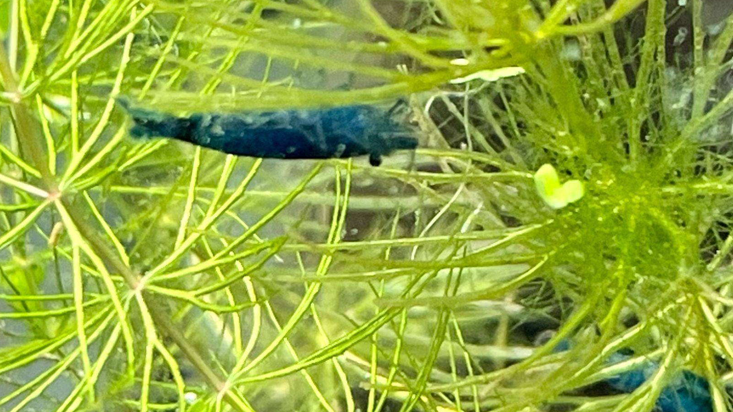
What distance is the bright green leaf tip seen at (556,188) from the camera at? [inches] approx. 3.9 in
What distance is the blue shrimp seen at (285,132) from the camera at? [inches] approx. 3.8 in
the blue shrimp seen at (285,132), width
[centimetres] approx. 0.4 cm
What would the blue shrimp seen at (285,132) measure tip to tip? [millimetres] approx. 23 mm
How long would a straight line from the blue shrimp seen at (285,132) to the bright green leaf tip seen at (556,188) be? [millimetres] approx. 23 mm
